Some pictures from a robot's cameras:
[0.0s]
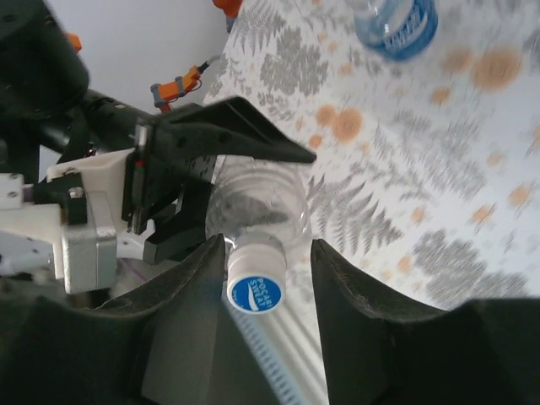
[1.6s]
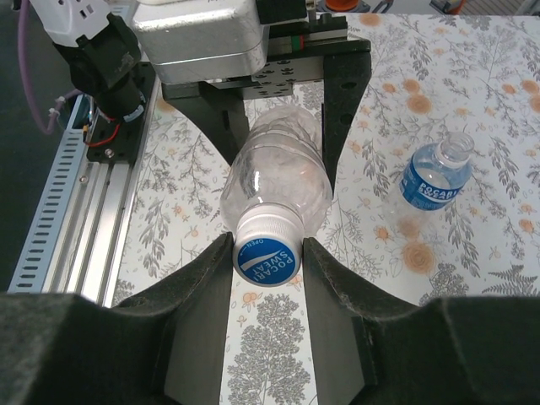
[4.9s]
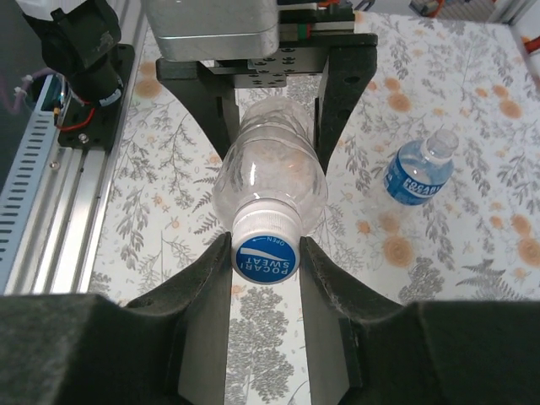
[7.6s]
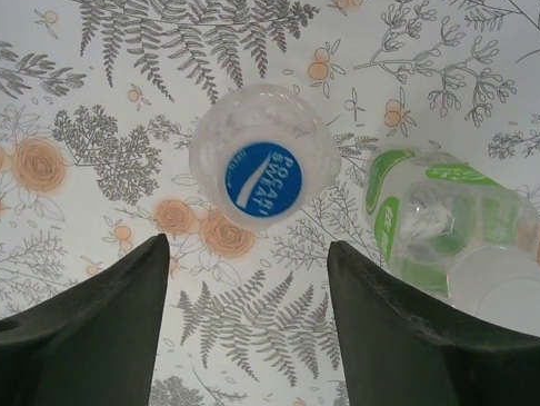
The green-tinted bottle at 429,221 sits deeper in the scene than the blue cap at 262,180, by 1.5 in.
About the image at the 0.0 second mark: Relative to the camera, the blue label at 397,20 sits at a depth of 10.8 in.
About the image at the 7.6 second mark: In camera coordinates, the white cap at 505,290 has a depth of 5.8 in.
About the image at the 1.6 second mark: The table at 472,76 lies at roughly 22.4 in from the camera.
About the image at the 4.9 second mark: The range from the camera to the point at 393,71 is 23.0 in.
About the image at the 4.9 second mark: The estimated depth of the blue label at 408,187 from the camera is 14.1 in.
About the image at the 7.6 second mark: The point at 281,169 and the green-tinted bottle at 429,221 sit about 3.0 in from each other.
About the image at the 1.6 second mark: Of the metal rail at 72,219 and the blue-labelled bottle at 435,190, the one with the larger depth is the metal rail.
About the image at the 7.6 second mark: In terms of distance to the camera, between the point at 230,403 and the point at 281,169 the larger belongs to the point at 230,403.
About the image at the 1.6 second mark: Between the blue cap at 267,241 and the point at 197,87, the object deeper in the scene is the point at 197,87.
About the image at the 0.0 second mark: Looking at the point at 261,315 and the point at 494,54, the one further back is the point at 261,315.
